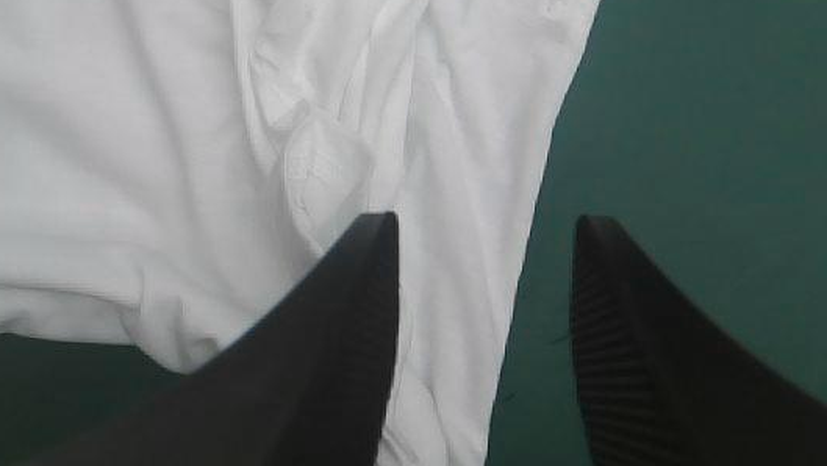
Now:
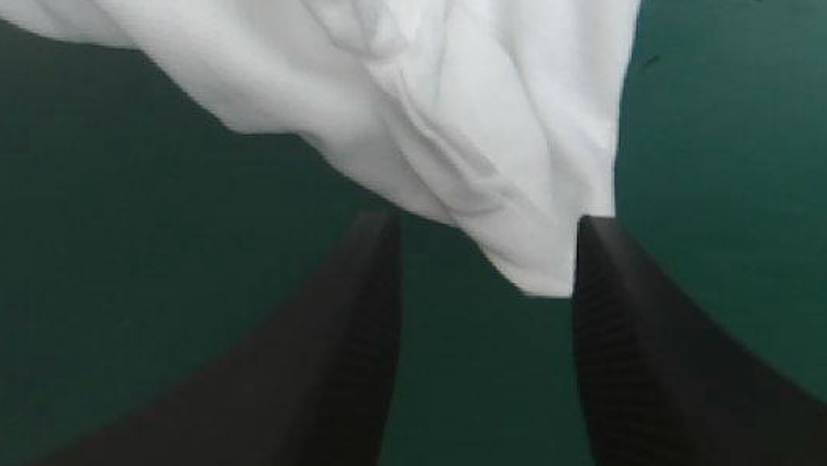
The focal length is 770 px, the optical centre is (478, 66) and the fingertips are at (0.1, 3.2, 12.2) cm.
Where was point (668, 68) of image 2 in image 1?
[518, 401]
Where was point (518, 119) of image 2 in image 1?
[431, 430]
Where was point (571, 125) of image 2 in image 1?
[461, 436]
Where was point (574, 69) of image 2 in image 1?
[465, 401]
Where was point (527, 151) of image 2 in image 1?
[435, 449]
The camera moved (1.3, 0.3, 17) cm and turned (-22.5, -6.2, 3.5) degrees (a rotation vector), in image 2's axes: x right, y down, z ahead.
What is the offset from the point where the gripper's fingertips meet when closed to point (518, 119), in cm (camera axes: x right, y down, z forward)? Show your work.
In image 1: (431, 430)
Lens distortion: small, but the point shifts too little to triangulate reliably
Depth by eye ~ 16.1 cm
Right of the camera = (x - centre x) * depth / focal length = (518 - 478) * 16.1 / 770 = 0.8 cm
Down from the camera = (y - centre y) * depth / focal length = (119 - 66) * 16.1 / 770 = 1.1 cm
From the fingertips = (right, down, depth) - fingertips = (0.8, 1.1, 16.1) - (0.1, 3.2, 12.2) = (0.7, -2.1, 3.9) cm
Would the fingertips close on that exact spot? no
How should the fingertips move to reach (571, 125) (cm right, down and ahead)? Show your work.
In image 1: (461, 436)
Lens distortion: small, but the point shifts too little to triangulate reliably
Depth by eye ~ 17.7 cm
Right of the camera = (x - centre x) * depth / focal length = (571 - 478) * 17.7 / 770 = 2.1 cm
Down from the camera = (y - centre y) * depth / focal length = (125 - 66) * 17.7 / 770 = 1.4 cm
From the fingertips = (right, down, depth) - fingertips = (2.1, 1.4, 17.7) - (0.1, 3.2, 12.2) = (2.0, -1.8, 5.5) cm
Would the fingertips close on that exact spot? no
